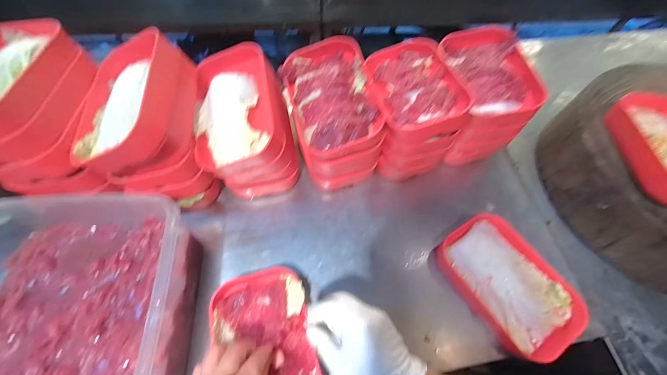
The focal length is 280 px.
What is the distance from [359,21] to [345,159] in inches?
62.38

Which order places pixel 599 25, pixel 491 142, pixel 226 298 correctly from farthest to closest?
1. pixel 599 25
2. pixel 491 142
3. pixel 226 298

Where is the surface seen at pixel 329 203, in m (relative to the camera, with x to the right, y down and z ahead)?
(-0.007, 0.028, 0.482)

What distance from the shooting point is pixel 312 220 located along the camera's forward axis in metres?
0.468

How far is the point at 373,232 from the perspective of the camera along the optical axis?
0.461 metres

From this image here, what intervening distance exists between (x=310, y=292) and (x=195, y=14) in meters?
1.832

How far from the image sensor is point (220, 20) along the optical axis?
1676 millimetres

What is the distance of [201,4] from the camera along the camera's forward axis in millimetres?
1612

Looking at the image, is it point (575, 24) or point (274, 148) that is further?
point (575, 24)

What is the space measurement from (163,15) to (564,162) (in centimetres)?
193.4

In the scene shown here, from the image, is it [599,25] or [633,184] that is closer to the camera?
[633,184]

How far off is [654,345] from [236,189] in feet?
2.178

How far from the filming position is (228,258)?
438mm

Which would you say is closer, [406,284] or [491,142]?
[406,284]

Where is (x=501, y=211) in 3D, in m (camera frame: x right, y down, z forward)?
(0.287, 0.040, 0.479)

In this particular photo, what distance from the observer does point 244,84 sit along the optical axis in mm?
424

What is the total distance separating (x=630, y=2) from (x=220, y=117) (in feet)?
6.198

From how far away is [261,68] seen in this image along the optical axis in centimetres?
40.5

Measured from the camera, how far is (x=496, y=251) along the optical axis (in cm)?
42.2

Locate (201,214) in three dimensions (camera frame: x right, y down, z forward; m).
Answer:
(-0.218, 0.045, 0.464)

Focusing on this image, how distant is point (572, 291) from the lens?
38.5cm

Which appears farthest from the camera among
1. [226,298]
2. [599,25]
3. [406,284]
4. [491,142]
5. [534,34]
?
[534,34]

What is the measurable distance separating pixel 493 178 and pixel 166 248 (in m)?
0.529
